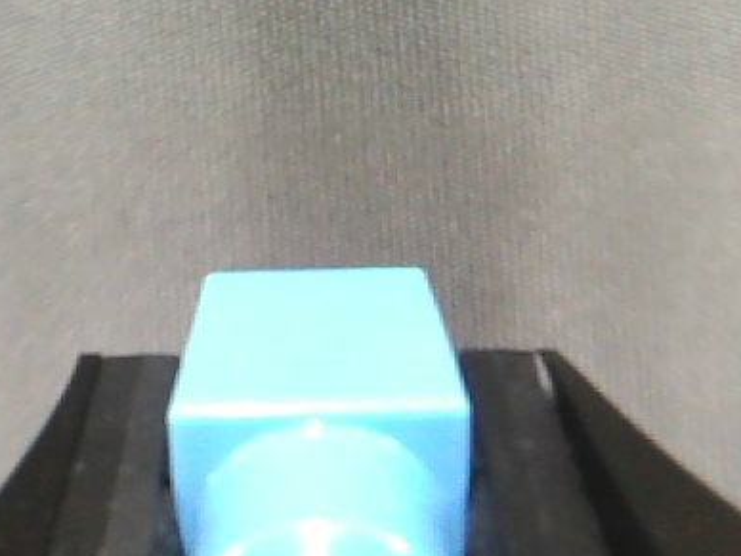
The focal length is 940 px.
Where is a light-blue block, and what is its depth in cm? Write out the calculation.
Pixel: (321, 419)
Opposite edges: (173, 465), (469, 462)
Size in pixels = sqrt((469 - 173)^2 + (465 - 462)^2) = 296 px
True size ≈ 2.7 cm
Depth = focal length * true size / size in pixels = 940 * 2.7 / 296 = 8.6 cm
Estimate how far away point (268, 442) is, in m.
0.08
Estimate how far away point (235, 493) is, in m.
0.08
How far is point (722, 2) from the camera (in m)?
0.23
